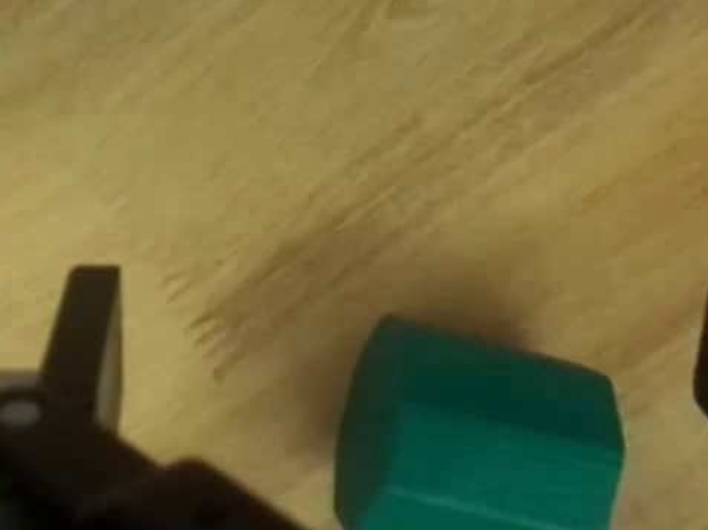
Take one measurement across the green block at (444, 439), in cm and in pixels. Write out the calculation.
True size ≈ 5.0 cm
Edge pixels: (339, 426), (623, 463)
Size in the image = √((623 - 339)² + (463 - 426)²) = 286 px
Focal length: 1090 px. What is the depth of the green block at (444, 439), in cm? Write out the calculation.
Depth = focal length · true size / size in the image = 1090 · 5.0 / 286 = 19.1 cm
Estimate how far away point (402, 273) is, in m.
0.211
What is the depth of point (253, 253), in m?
0.208
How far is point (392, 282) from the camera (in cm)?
21.1
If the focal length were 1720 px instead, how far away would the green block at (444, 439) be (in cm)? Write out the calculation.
Depth = focal length · true size / size in the image = 1720 · 5.0 / 286 = 30.1 cm
